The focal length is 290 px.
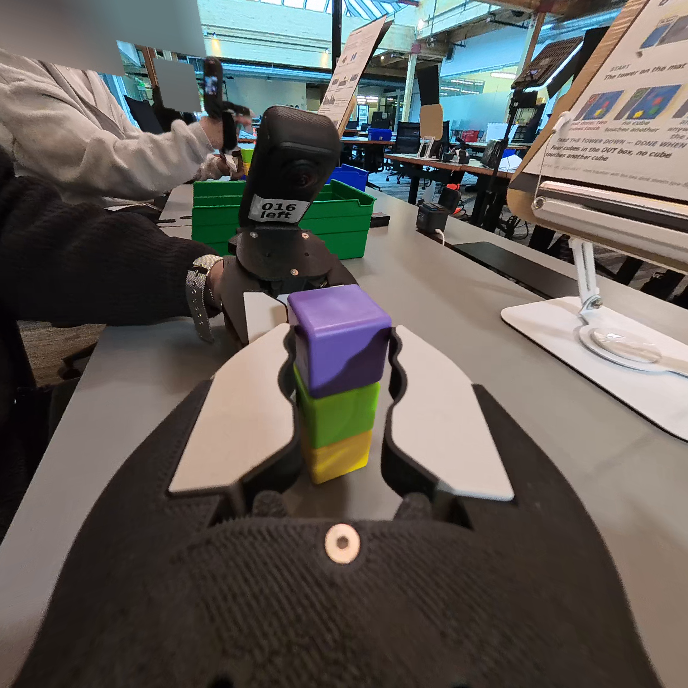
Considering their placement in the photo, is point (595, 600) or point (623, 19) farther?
point (623, 19)

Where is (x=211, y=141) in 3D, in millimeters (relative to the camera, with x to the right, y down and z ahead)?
(-333, -510, 727)

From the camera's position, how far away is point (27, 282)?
0.898 ft

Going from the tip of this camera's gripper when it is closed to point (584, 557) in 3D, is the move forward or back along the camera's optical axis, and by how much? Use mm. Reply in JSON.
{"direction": "back", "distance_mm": 93}

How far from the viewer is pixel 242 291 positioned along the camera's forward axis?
19.0 centimetres

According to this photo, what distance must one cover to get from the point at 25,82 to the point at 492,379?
38.16 inches

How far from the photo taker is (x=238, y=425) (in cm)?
7.7

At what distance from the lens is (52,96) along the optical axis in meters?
0.594

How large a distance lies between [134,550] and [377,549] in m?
0.044

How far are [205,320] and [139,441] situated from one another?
12.1cm

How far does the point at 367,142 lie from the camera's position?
3801 mm

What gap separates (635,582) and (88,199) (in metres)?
1.066

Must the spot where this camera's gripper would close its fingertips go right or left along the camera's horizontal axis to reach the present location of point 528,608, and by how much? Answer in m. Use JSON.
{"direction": "right", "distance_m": 0.028}

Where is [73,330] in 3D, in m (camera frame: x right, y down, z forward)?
(-1.385, -0.069, 1.481)

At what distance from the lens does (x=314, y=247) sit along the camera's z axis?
22.8 centimetres

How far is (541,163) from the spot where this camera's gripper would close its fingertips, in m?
0.316

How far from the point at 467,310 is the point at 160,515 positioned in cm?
40.6

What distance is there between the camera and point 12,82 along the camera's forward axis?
549 millimetres

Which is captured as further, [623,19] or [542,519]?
[623,19]

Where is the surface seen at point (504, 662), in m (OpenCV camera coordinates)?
(0.022, 0.043, 0.039)

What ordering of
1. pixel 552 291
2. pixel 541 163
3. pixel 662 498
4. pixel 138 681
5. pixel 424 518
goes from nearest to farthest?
pixel 138 681 → pixel 424 518 → pixel 662 498 → pixel 541 163 → pixel 552 291

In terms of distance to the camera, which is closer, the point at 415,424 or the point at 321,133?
the point at 415,424

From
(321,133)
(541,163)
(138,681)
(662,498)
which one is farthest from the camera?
(541,163)

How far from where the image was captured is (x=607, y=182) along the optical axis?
24.9 cm

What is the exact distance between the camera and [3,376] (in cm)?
25.8

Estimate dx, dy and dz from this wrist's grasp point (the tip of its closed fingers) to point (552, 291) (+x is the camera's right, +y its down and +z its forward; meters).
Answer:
(0.328, -0.075, 0.308)

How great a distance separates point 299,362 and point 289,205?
0.120 metres
